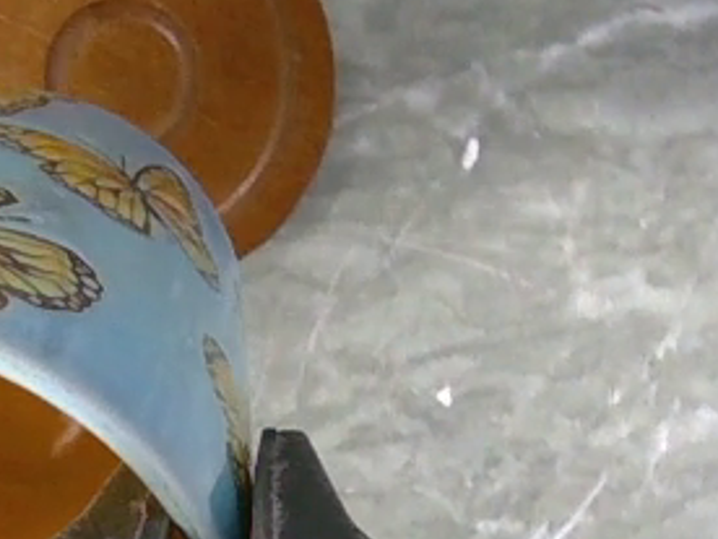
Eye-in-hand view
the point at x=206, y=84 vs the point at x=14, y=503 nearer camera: point at x=14, y=503
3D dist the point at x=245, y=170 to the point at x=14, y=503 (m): 0.124
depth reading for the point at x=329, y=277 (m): 0.310
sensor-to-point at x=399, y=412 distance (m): 0.318
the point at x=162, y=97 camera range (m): 0.292
